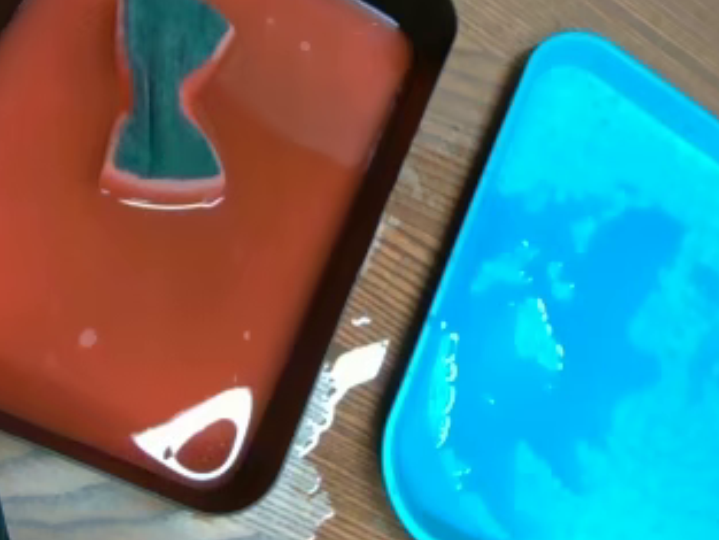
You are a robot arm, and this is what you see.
Prompt: Give me the depth of point (x=203, y=182). I need it in inches.
Response: 12.5 inches

Prompt: How far is point (x=518, y=203) beyond point (x=70, y=212) as seen from the camera (inches)?
Response: 3.5 inches

Prompt: depth from camera for point (x=74, y=366)
I need it in inches.
Response: 11.9 inches

